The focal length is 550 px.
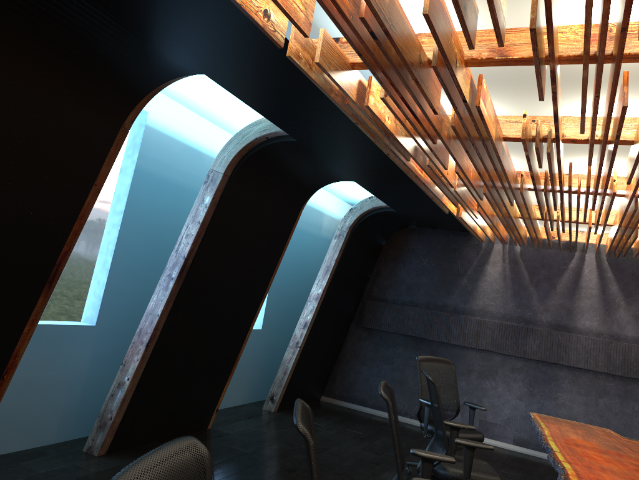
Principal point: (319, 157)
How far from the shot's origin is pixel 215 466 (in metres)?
5.11

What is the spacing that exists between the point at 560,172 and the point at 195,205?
3.22 m

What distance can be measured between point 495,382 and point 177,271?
5.53 meters

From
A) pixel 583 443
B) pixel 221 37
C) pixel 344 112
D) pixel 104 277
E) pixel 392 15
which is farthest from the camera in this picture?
pixel 104 277

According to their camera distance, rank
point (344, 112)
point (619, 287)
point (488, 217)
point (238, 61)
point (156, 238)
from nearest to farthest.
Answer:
1. point (238, 61)
2. point (344, 112)
3. point (156, 238)
4. point (488, 217)
5. point (619, 287)

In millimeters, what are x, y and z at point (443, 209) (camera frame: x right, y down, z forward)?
(1492, 614, 6559)

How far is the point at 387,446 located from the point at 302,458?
1.58 meters

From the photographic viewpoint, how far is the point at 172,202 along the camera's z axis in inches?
249

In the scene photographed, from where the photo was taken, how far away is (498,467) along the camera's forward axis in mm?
6770

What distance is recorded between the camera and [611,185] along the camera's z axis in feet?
15.8

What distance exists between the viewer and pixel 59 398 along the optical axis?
16.5ft

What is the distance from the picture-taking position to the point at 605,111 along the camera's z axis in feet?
10.7

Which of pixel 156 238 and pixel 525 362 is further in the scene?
pixel 525 362

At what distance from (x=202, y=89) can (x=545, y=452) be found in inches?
269

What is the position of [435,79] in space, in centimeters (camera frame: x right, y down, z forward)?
(71, -48, 335)

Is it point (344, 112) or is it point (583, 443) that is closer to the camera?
point (344, 112)

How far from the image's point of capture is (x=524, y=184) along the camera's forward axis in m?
5.23

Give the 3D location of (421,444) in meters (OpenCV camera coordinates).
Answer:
(1.36, 3.82, 7.30)

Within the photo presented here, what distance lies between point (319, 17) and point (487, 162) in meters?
1.84

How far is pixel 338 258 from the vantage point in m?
8.07

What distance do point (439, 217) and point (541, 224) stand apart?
3138mm

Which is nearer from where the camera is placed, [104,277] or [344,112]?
[344,112]

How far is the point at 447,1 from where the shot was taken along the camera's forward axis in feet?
11.1
